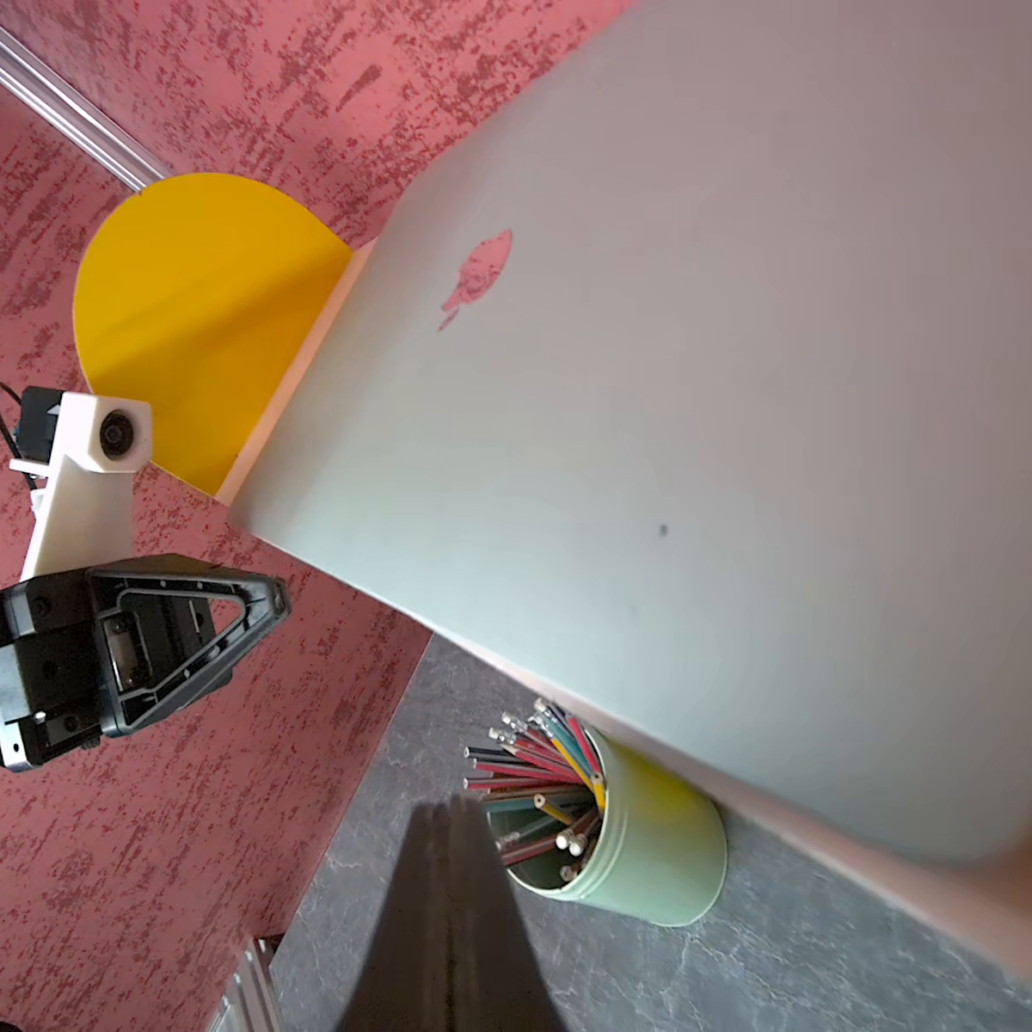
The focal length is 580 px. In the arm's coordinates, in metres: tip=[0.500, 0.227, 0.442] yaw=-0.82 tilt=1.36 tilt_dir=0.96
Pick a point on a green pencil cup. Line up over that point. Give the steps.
Green pencil cup: pixel (654, 869)
Spot straight below the gripper: (445, 834)
Error right in the picture ≈ -0.130 m, ignoring height (the point only appears right of the landing spot because of the viewpoint)
Error up in the picture ≈ 0.092 m, ignoring height (the point only appears below the landing spot because of the viewpoint)
Picture right, in the arm's axes = (cos(yaw), sin(yaw)) = (cos(-0.82), sin(-0.82)) = (0.682, -0.731)
Picture up, in the arm's axes = (-sin(yaw), cos(yaw)) = (0.731, 0.682)
Move = error right × picture right + error up × picture up = -0.130 × (0.682, -0.731) + 0.092 × (0.731, 0.682) = (-0.021, 0.158) m
New position = tip + move = (0.500, 0.227) + (-0.021, 0.158) = (0.479, 0.385) m
Length of the move = √((-0.021)² + 0.158²) = 0.159 m
Lined up before the move (within 0.02 m)? 0.159 ≥ 0.02, so no
